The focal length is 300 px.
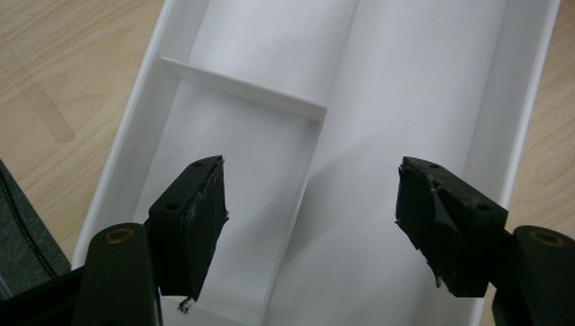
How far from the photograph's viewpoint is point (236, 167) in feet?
0.50

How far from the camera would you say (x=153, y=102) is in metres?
0.14

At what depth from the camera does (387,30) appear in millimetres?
157

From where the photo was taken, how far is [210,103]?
0.502 ft

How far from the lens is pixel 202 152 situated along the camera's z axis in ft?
0.50

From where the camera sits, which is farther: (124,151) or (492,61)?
(492,61)

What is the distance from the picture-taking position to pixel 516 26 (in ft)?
0.48

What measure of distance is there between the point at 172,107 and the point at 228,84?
3.6cm

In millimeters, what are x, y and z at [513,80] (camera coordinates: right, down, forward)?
(106, -39, 137)

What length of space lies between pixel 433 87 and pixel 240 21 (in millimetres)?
108

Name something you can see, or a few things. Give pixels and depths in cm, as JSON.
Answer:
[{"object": "white divided tray", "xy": [224, 82], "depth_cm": 13.5}]

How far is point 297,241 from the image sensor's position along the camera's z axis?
0.15 m

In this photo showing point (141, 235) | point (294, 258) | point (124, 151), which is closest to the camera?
point (141, 235)

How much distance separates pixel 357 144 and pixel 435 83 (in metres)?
0.05

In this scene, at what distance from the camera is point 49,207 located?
150 mm

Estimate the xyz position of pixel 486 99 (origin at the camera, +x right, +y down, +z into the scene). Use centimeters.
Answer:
(10.3, -3.3, 15.2)

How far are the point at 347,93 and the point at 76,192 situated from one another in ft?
0.49

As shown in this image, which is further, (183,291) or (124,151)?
(124,151)
